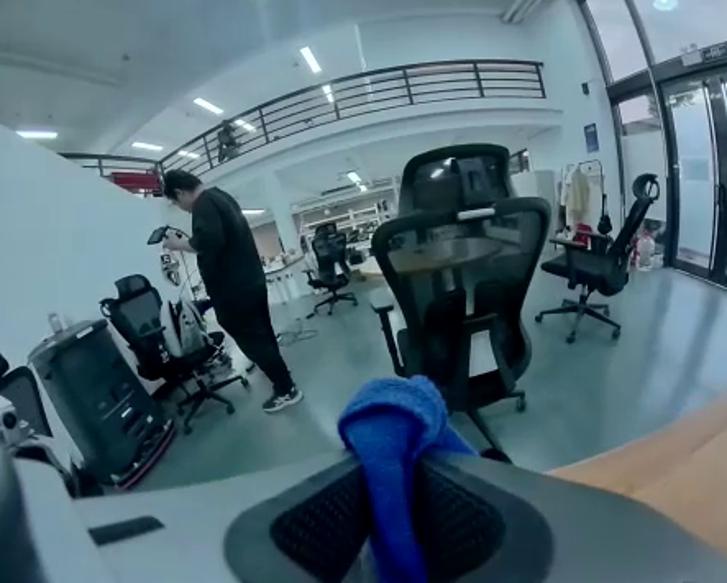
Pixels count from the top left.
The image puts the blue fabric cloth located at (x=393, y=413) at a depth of 0.3 feet.
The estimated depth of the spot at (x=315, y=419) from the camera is 4.7 feet.
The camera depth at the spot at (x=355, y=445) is 0.3 feet.
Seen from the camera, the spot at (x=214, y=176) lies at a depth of 14.0 feet.
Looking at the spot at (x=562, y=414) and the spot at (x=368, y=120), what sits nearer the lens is the spot at (x=562, y=414).
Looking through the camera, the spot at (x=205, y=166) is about 14.6 feet away.
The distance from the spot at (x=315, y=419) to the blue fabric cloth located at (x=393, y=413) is 5.2 feet.
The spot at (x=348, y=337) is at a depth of 8.2 feet.
